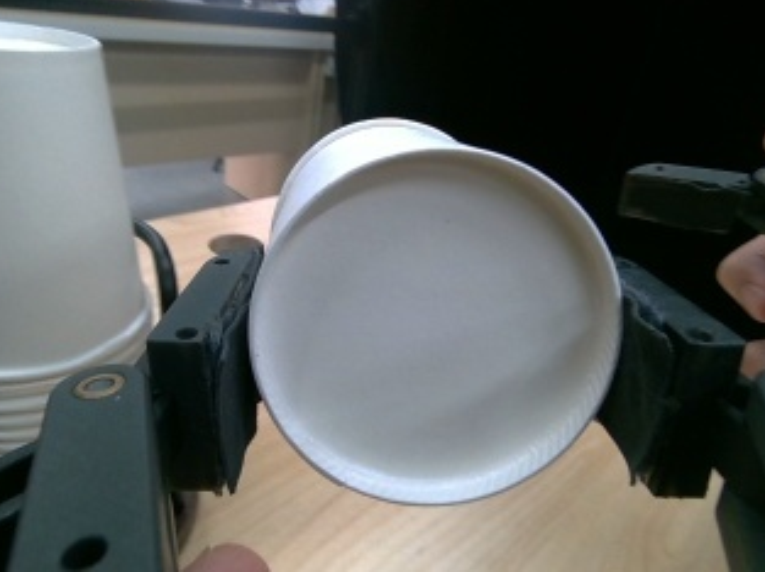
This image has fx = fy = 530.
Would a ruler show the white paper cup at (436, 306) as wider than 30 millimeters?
Yes

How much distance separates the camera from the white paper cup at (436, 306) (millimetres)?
90 millimeters

